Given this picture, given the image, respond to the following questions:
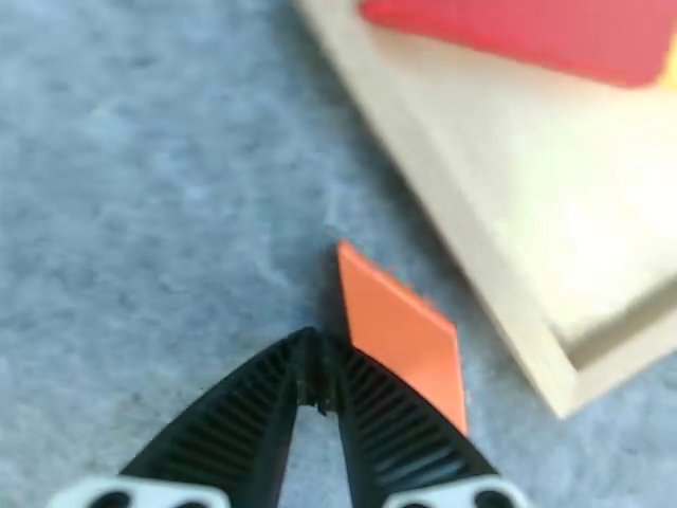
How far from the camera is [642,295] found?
0.397 feet

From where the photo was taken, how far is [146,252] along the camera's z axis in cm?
11.0

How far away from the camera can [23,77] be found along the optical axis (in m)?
0.10

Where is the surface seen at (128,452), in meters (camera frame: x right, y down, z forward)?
(-0.056, 0.050, 0.121)

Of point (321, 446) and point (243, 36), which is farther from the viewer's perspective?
point (321, 446)

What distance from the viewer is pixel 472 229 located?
0.353 ft

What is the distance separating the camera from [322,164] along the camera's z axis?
0.360ft

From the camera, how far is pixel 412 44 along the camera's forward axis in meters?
0.10

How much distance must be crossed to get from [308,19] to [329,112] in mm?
20

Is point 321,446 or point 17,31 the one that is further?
point 321,446

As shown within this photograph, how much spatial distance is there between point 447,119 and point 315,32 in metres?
0.04

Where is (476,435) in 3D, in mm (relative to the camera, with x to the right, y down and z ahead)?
(33, 48, 128)

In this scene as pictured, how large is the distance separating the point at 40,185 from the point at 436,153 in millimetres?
87

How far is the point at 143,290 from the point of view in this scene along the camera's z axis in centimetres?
11.2

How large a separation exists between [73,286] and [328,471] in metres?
0.08

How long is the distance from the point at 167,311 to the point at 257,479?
50 millimetres

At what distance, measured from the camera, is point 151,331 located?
0.11 metres

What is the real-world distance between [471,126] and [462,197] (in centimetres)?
1.7

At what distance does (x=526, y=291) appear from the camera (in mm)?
118

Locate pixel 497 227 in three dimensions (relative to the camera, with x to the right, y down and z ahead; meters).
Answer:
(0.035, -0.007, 0.114)

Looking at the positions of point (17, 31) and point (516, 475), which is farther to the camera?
point (516, 475)
